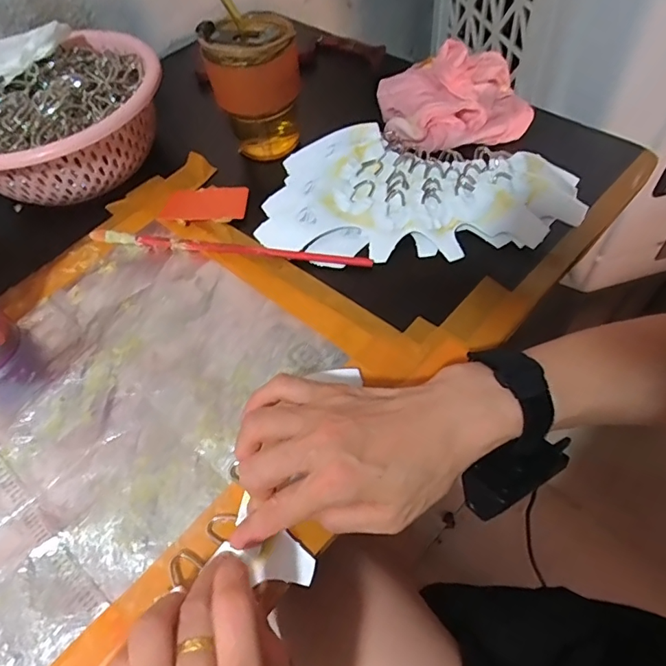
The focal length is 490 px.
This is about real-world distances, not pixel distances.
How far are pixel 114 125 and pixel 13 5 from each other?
0.680 ft

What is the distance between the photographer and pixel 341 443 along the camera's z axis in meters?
0.26

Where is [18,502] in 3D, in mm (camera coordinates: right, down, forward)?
(-207, 112, 321)

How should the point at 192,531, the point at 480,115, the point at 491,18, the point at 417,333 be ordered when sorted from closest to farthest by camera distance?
the point at 192,531 → the point at 417,333 → the point at 480,115 → the point at 491,18

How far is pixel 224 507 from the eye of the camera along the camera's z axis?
309 mm

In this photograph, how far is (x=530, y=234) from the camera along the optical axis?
39.5 centimetres

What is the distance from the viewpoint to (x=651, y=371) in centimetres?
29.5

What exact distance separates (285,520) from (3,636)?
0.17m

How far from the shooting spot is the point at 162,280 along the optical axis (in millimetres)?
414

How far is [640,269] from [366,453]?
2.413 feet

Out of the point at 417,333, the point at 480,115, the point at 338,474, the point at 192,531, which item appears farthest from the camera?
the point at 480,115

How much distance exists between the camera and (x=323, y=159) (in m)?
0.45

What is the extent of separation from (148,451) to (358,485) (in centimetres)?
15.7

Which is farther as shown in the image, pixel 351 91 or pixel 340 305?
pixel 351 91

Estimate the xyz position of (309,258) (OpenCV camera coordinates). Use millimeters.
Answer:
(-20, -64, 419)

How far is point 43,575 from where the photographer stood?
29.1 cm

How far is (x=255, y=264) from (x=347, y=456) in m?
0.22

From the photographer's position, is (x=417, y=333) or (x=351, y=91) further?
(x=351, y=91)

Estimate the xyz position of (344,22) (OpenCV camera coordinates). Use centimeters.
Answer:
(1.7, -46.1, 72.3)

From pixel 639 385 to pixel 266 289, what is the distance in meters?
0.27

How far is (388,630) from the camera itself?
14.75 inches

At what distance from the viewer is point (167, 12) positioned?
62.0 cm

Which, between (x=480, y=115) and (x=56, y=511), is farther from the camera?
(x=480, y=115)
